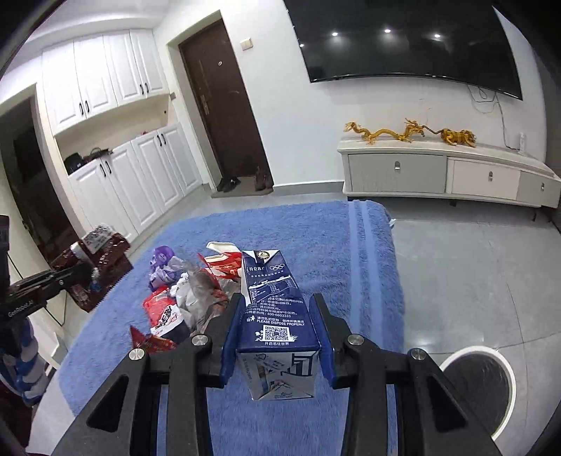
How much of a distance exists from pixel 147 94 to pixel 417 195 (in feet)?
8.379

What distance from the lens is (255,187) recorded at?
6.447 ft

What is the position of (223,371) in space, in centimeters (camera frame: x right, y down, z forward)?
(-1.9, 4.4, 6.4)

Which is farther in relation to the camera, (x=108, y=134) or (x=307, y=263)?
(x=108, y=134)

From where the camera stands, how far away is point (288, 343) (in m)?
0.085

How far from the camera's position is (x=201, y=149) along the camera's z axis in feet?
7.223

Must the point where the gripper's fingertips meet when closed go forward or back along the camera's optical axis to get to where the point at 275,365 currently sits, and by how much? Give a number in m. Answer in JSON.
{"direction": "back", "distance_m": 0.043}

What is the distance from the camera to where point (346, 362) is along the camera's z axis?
67 millimetres

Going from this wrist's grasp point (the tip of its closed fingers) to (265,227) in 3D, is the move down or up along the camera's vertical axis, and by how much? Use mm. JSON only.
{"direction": "up", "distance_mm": 72}

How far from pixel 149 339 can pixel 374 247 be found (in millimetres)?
342

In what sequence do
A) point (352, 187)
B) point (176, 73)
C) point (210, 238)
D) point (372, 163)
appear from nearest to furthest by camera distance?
point (210, 238)
point (372, 163)
point (352, 187)
point (176, 73)

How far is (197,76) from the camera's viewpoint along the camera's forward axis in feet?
5.898

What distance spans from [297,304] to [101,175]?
78.86 inches

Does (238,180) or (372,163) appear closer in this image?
(372,163)

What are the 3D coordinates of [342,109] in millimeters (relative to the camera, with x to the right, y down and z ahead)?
(413, -860, 1143)

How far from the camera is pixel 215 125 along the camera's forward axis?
217.3 cm

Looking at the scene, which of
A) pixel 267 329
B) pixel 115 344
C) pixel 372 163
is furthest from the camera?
pixel 372 163

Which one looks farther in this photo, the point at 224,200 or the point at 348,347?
the point at 224,200

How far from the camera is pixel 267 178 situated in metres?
1.928

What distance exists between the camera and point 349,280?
280 mm

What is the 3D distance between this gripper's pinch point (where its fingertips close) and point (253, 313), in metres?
0.030

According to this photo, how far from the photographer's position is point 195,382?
2.13 inches

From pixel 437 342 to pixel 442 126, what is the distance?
1256 millimetres

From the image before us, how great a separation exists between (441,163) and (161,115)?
2762mm

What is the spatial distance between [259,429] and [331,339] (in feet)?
0.543

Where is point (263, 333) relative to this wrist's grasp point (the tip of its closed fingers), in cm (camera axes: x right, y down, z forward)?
(-0.7, 0.3, -3.9)

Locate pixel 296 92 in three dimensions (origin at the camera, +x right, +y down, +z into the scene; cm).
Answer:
(12.5, -100.1, 116.7)
